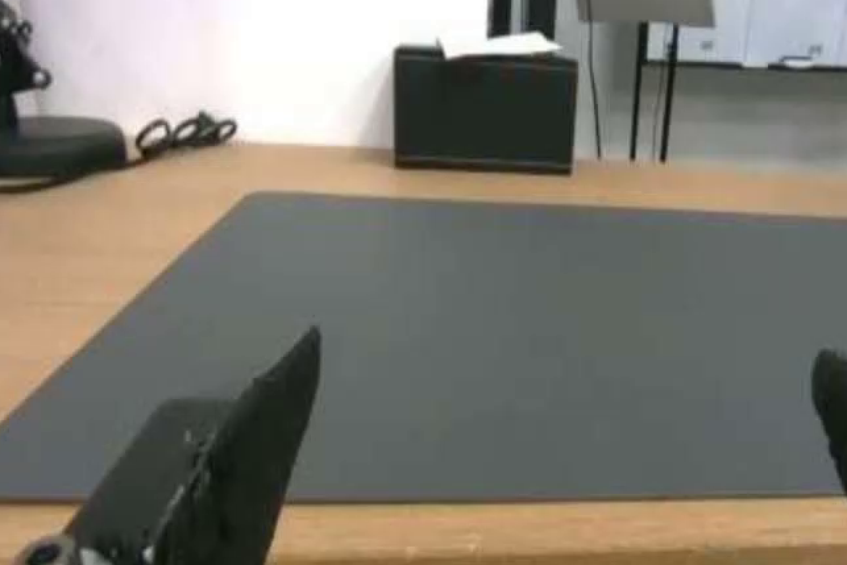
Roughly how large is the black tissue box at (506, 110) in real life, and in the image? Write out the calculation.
Physical span ≈ 19.6 cm
Edges: (393, 106), (575, 113)
Span in pixels = √((575 - 393)² + (113 - 106)²) = 182 px
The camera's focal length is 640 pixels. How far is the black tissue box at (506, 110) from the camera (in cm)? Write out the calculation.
Depth = focal length · physical span / span in pixels = 640 · 19.6 / 182 = 68.9 cm
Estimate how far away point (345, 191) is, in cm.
60.0
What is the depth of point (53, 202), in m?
0.502
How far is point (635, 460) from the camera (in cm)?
25.8
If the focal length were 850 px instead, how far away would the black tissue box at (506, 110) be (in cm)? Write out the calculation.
Depth = focal length · physical span / span in pixels = 850 · 19.6 / 182 = 91.5 cm
